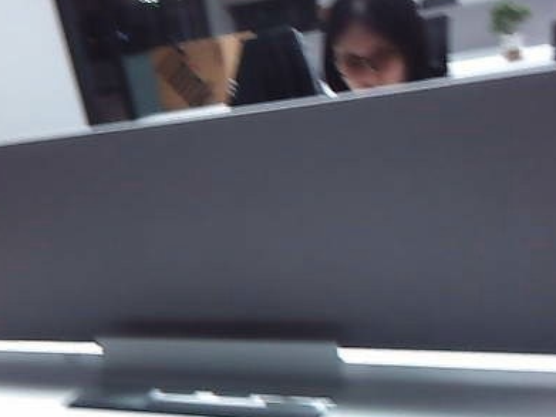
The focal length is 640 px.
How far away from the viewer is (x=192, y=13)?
215.45 inches

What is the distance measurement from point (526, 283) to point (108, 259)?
542mm

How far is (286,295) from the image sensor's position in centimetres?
80.1

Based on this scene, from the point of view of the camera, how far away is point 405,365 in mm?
796

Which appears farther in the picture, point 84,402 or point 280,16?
point 280,16

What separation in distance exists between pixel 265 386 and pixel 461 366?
0.244 m

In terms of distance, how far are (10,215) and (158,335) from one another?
0.907 ft

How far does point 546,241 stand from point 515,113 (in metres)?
0.135

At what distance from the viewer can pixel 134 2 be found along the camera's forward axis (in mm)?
5108

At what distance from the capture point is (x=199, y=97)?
3.874m

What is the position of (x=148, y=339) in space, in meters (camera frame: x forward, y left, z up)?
(0.871, 0.176, -0.178)

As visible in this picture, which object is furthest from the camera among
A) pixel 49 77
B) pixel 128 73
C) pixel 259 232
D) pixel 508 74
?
pixel 128 73

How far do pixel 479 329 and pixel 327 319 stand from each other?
0.181 meters

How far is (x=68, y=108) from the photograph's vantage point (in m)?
2.583

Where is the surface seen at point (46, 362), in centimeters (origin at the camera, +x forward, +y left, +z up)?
(99.9, 36.0, -23.9)

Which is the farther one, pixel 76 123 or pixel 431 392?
pixel 76 123

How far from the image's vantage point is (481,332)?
2.348 ft

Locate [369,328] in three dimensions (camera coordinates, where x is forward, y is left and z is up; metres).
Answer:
(0.770, -0.110, -0.144)

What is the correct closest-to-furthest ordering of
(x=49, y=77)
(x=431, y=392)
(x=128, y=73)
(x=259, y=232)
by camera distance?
1. (x=431, y=392)
2. (x=259, y=232)
3. (x=49, y=77)
4. (x=128, y=73)

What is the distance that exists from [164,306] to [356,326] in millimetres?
275

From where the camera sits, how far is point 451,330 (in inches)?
28.71

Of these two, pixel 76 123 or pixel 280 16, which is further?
pixel 280 16

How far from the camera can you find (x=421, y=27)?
130.8cm
